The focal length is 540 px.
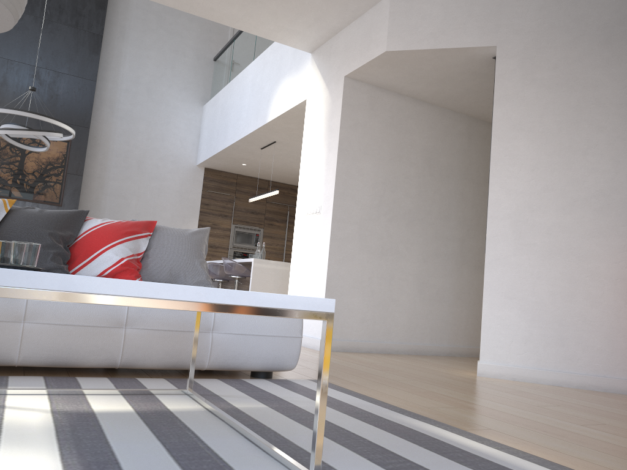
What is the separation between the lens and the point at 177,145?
9.09 meters

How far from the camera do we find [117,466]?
4.16 ft

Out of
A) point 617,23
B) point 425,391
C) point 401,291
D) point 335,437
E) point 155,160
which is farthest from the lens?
point 155,160

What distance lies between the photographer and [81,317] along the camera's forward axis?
2378 mm

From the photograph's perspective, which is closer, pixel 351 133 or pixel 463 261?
pixel 351 133

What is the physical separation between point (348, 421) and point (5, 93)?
7.70m

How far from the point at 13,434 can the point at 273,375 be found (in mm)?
1695

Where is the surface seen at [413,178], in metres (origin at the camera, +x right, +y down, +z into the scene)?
(0.98, -0.56, 5.32)

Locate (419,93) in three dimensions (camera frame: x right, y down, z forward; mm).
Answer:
(1029, -1367, 5260)

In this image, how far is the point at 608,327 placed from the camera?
370cm

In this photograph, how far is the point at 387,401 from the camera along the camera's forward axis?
254 centimetres

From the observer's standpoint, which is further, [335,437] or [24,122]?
[24,122]

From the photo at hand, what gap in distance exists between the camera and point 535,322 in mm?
3834

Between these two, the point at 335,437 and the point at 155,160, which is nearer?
the point at 335,437

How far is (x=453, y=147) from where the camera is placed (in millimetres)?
5596

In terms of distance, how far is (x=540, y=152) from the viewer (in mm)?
3983

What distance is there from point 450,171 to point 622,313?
2318 mm

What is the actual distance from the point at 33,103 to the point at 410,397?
732 cm

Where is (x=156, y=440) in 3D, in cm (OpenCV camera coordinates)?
(-43, 57, 150)

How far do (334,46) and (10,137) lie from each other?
3.81 m

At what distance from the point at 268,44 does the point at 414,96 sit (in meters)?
2.70

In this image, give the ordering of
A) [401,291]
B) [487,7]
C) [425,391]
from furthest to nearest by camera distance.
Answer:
[401,291], [487,7], [425,391]

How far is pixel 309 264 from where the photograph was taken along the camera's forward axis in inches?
201
